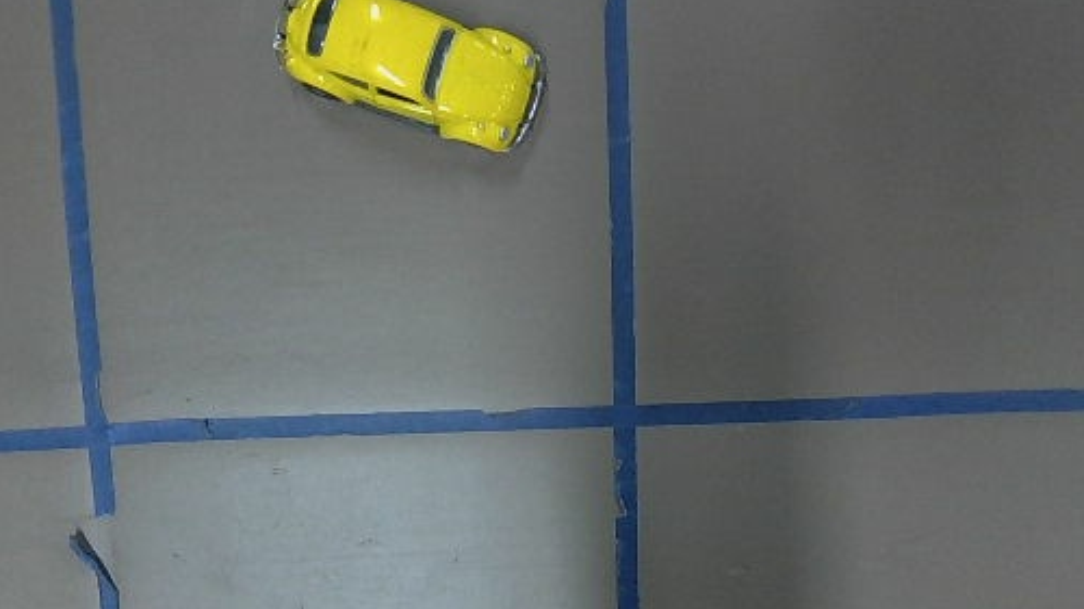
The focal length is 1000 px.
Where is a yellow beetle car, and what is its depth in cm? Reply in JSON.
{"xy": [410, 66], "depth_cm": 41.4}
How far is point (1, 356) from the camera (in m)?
0.460
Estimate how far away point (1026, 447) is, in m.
0.457
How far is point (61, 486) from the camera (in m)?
0.467
